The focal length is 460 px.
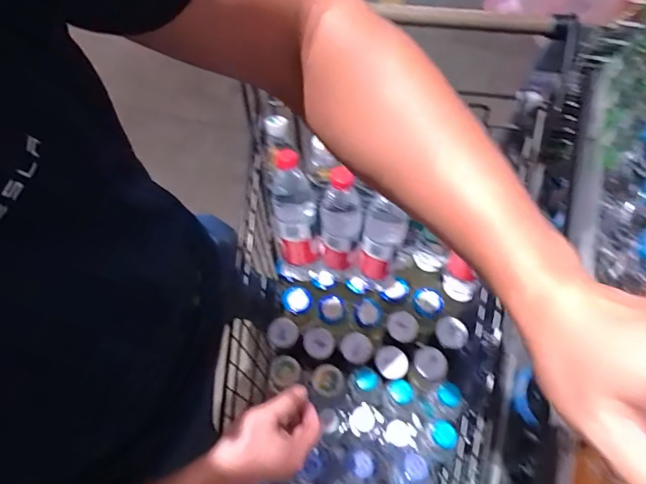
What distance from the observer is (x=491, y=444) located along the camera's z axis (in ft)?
2.37

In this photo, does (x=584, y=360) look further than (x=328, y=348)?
No

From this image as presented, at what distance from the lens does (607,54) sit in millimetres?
643

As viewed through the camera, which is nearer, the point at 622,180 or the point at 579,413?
the point at 579,413

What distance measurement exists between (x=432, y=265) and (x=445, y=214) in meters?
0.54

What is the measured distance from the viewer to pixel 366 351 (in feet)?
2.42

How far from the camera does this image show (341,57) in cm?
28.7

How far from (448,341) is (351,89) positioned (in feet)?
1.82

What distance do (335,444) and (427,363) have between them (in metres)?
0.19

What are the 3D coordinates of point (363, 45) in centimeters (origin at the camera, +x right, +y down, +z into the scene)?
(2.6, -12.3, 28.5)

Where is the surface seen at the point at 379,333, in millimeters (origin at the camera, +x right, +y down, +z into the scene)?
(104, 170, 841)

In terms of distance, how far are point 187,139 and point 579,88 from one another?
4.274 ft

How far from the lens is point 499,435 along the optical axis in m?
0.71

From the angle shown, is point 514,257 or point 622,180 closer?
point 514,257

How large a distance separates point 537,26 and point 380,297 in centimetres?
46.7

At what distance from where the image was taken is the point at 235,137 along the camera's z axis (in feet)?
5.33

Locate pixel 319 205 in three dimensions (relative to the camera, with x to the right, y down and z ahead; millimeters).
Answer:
(-4, -58, 731)

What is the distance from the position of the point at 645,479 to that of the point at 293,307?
63.9cm

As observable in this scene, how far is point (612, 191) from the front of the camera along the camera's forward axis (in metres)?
0.55

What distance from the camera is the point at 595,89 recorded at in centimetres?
63.6

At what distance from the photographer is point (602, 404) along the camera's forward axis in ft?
0.63

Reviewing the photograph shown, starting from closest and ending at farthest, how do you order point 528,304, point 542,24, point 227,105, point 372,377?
point 528,304 < point 542,24 < point 372,377 < point 227,105

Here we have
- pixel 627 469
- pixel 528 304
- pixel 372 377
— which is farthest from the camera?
pixel 372 377
